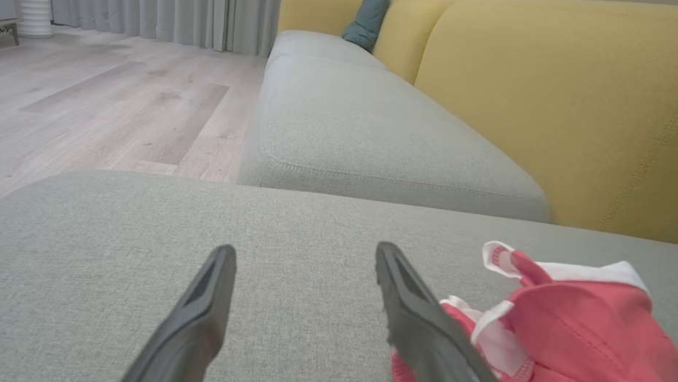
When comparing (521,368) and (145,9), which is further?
(145,9)

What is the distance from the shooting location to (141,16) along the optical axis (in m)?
3.20

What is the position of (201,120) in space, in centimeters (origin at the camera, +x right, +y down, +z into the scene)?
(-62.8, -32.1, 159.9)

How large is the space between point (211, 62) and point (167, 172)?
6.475 feet

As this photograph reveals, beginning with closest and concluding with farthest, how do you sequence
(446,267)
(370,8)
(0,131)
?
(446,267)
(0,131)
(370,8)

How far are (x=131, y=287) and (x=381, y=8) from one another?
7.559 ft

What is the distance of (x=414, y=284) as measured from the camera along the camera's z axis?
8.7cm

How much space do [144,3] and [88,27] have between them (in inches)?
23.27

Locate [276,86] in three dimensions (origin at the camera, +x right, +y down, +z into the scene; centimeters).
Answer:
(-16.6, -27.8, 96.0)

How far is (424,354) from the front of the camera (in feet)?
0.24

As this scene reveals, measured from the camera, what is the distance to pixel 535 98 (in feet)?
2.72

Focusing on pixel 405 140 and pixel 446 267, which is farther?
pixel 405 140

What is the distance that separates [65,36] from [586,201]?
355.1 cm

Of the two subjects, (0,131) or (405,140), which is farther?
(0,131)

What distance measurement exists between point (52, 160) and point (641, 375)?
53.81 inches

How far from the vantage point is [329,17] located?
8.399ft

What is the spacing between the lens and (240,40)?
3.41m

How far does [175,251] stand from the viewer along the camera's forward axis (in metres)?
0.26

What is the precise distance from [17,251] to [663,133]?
2.652ft

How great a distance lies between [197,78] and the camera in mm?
2256

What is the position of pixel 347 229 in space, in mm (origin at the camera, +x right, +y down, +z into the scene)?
(8, 37, 341)

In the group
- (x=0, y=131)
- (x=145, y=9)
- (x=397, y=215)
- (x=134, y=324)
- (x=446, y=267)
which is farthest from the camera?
(x=145, y=9)

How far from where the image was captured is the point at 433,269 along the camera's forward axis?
30.2cm
